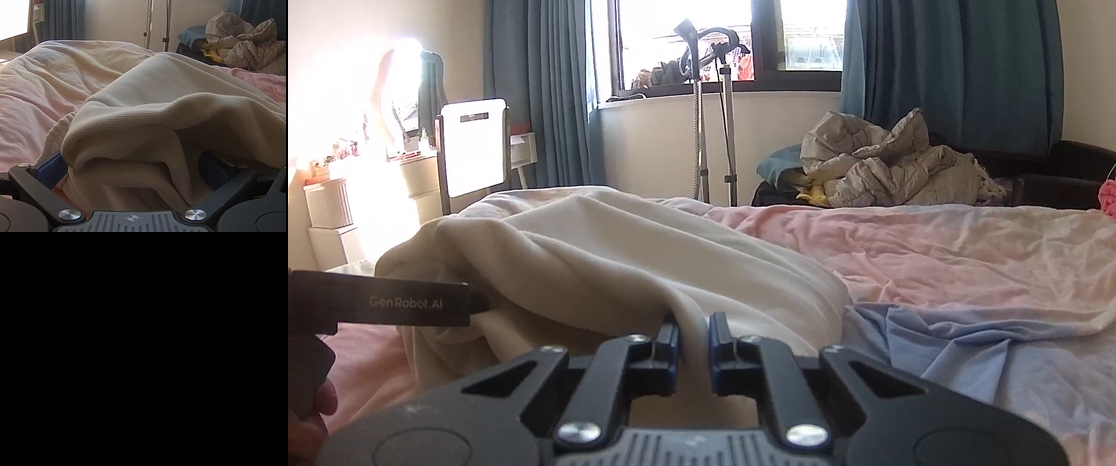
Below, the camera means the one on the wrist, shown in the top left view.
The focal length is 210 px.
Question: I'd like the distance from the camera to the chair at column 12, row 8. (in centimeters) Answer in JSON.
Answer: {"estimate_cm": 97.2}

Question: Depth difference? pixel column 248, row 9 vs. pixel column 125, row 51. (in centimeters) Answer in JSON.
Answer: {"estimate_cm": 85.5}

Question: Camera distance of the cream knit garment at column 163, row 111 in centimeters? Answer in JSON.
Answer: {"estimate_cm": 11.1}

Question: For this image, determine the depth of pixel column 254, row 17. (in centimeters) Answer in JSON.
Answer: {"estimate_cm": 137.4}

